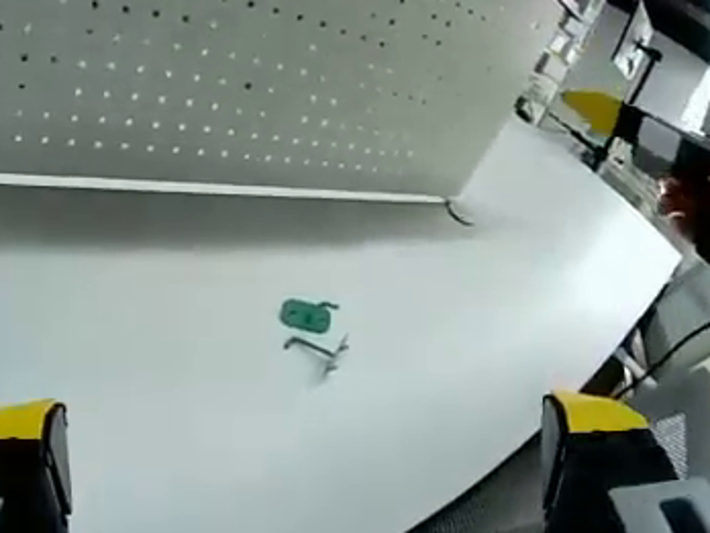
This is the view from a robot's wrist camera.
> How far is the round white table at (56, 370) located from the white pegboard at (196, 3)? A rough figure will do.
approximately 12 in
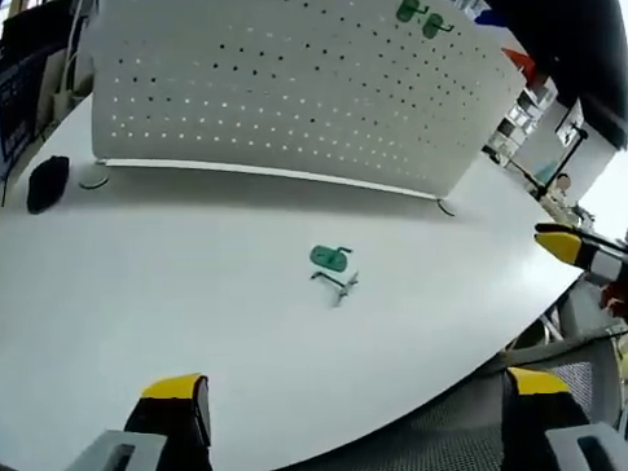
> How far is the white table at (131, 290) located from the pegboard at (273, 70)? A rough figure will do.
approximately 12 in
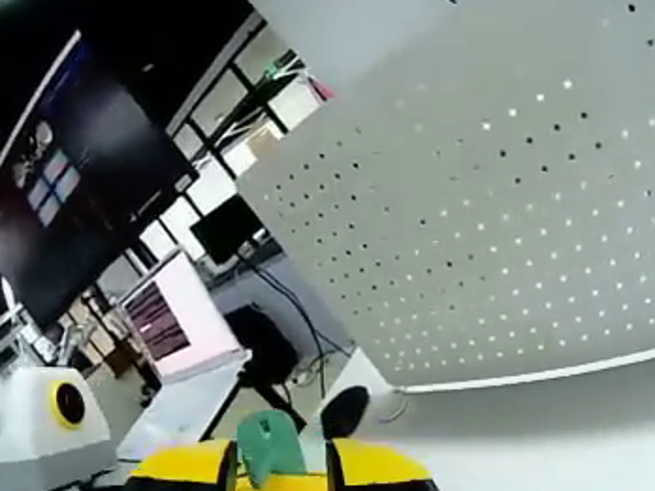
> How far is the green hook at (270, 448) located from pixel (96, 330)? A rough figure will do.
approximately 181 in
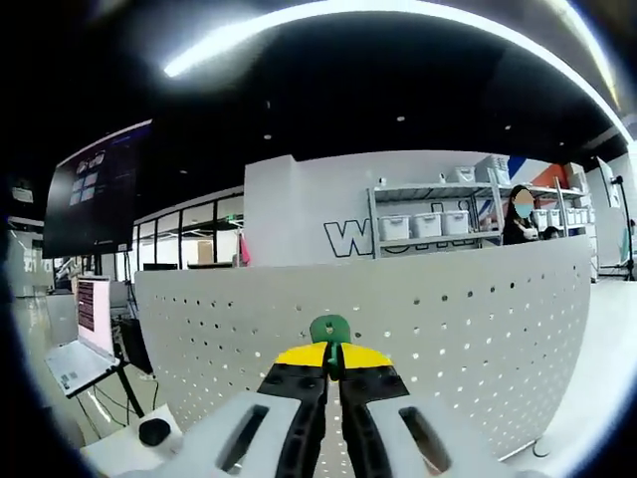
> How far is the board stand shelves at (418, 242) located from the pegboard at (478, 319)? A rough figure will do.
approximately 80 in
